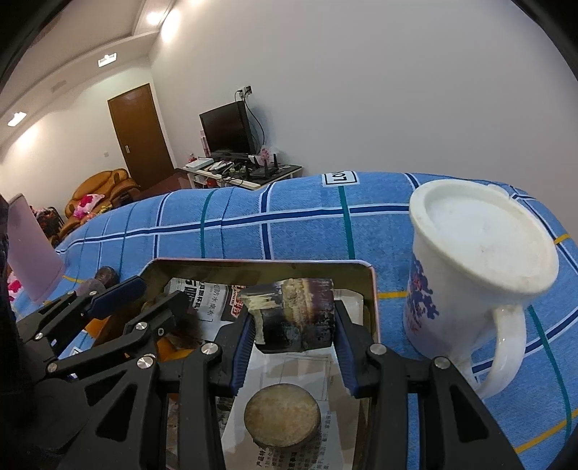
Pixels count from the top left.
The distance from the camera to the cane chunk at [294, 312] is 4 in.
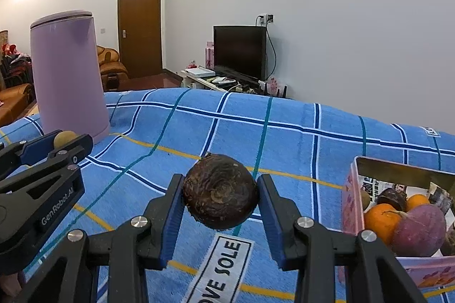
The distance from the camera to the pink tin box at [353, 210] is 7 in.
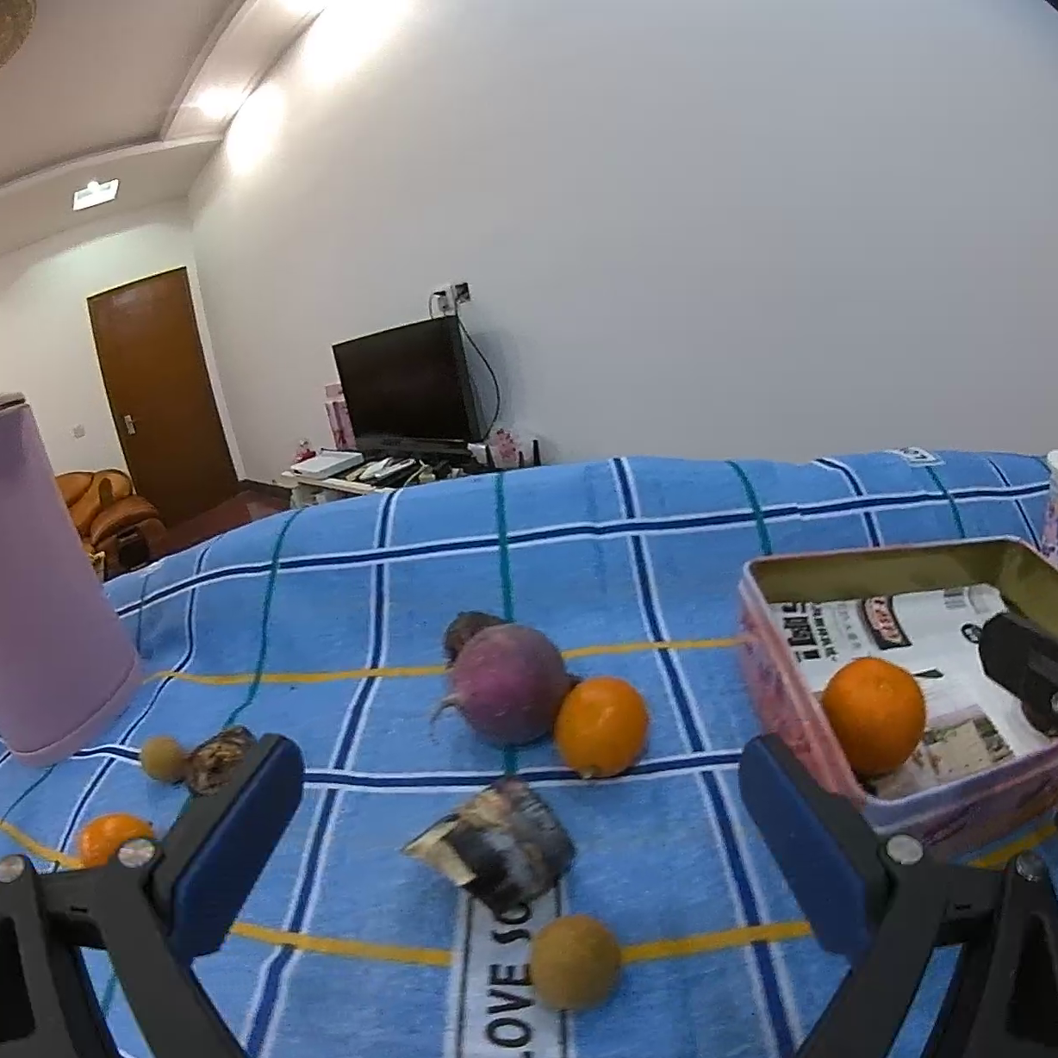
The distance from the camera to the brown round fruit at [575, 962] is 5 in.
